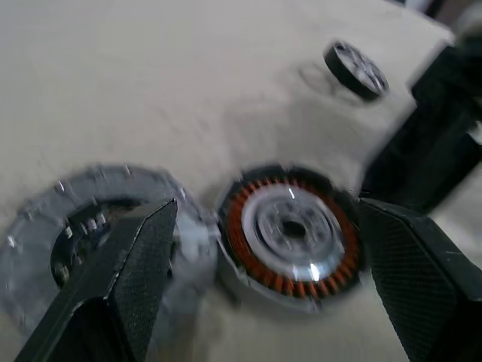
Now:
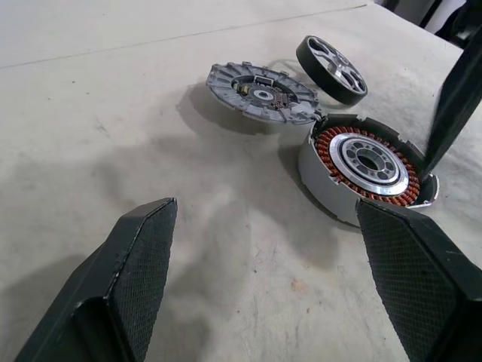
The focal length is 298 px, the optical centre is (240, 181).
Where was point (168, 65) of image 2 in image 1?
[208, 62]
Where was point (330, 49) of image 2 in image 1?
[355, 52]
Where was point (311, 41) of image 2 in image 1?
[338, 45]
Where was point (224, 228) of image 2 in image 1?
hidden
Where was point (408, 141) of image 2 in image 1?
moved
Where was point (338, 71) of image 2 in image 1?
[362, 72]
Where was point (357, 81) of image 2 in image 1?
[380, 83]
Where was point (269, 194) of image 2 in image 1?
hidden
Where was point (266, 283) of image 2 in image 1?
hidden
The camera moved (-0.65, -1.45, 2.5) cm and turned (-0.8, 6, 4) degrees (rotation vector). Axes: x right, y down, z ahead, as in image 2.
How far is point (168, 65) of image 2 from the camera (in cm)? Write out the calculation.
Match in image 1: (208, 62)
Lens distortion: small
Without the rotation = (208, 62) rotated by (0.8, -6, -4) degrees = (167, 59)
Shift in y = 59 - 65 = -6 px, too small to triangulate
Estimated depth ≈ 21.0 cm
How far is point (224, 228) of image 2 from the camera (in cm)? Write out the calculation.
Match in image 1: hidden, so can't triangulate
Estimated depth ≈ 13.4 cm
